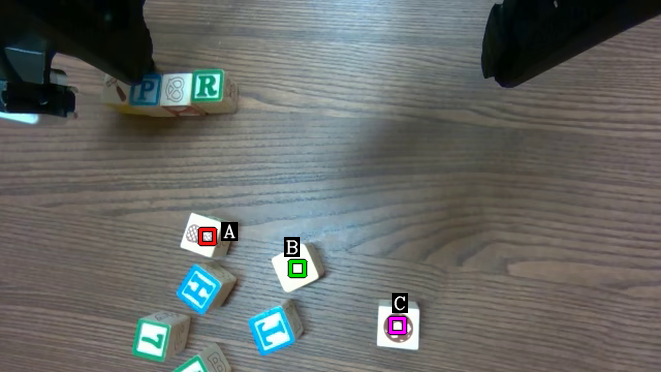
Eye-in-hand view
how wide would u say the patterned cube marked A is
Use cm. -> 3.9
